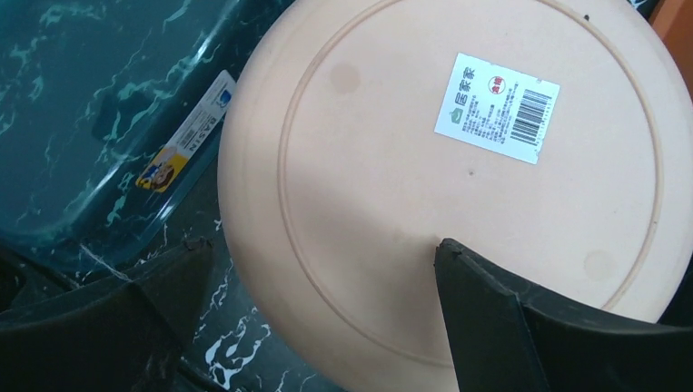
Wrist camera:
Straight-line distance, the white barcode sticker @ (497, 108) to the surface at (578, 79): 3 cm.
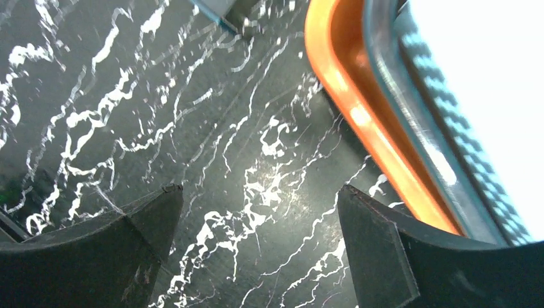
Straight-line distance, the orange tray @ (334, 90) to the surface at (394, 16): 5 cm.
